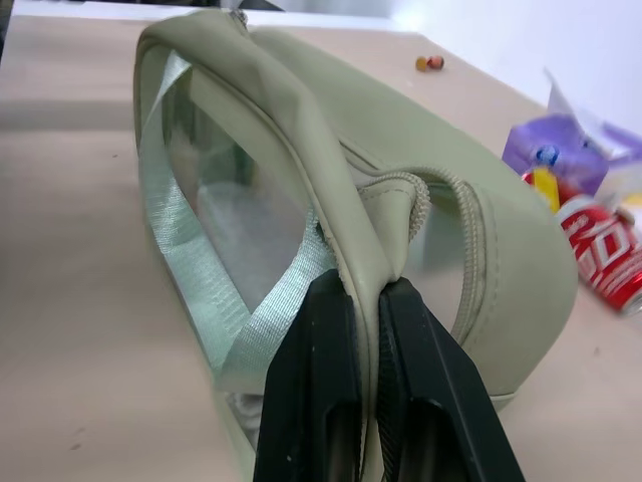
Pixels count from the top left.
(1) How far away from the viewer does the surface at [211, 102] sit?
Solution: 149 millimeters
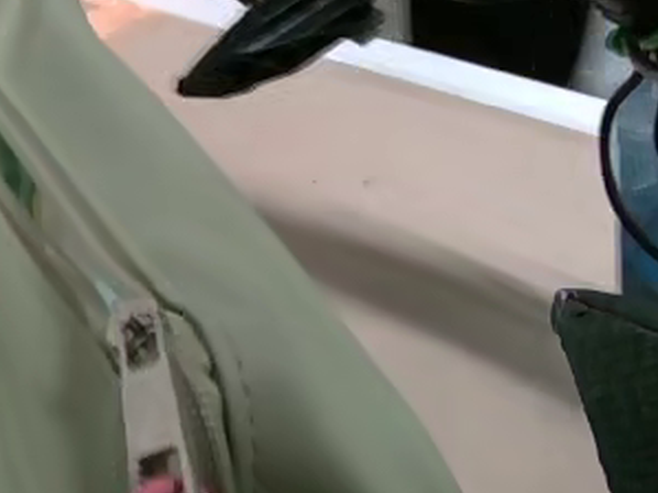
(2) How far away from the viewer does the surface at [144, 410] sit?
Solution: 145 millimeters
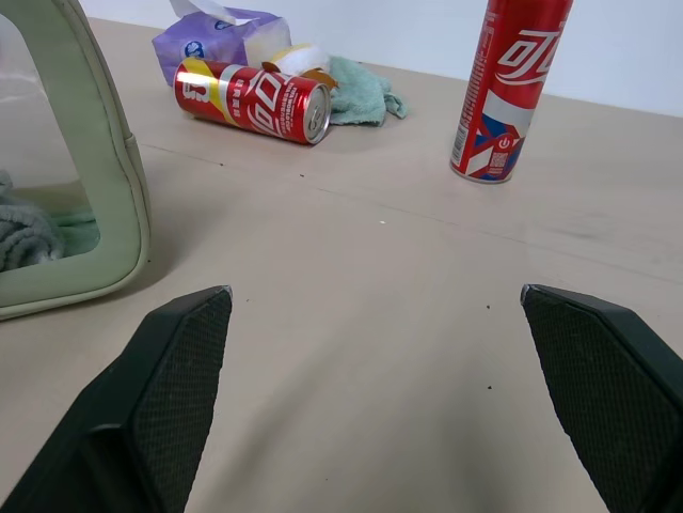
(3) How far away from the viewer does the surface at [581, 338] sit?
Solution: 79 millimeters
